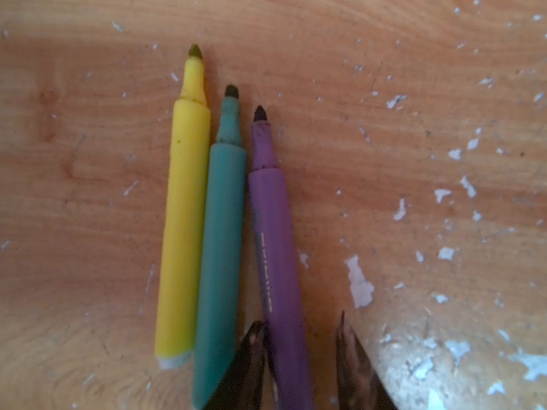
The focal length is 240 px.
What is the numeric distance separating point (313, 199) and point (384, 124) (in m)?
0.043

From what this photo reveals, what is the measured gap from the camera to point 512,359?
0.280 feet

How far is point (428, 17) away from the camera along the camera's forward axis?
97 millimetres

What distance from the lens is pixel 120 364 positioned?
0.372 ft

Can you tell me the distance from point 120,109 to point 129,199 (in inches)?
1.61

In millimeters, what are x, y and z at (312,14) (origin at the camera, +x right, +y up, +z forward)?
(18, 82, 106)

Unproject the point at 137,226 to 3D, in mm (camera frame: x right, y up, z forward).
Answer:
(-61, -9, 115)

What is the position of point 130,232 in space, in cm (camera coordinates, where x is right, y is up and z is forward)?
(-6.4, -1.1, 11.6)

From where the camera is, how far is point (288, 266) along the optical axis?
0.090 metres

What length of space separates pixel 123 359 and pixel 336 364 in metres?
0.093

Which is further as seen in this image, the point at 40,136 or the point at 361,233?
the point at 40,136

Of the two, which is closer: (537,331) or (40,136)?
(537,331)

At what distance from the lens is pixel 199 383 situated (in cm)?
9.5

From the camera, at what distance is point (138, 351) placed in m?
0.112

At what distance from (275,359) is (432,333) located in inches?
2.49

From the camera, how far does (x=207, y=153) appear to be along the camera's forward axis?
10.4 centimetres

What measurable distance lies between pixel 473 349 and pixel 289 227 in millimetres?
86

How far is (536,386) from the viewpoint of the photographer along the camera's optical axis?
0.084 meters

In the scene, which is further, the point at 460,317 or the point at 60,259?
the point at 60,259

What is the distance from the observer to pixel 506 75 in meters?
0.090

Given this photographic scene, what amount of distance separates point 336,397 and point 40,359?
132 mm
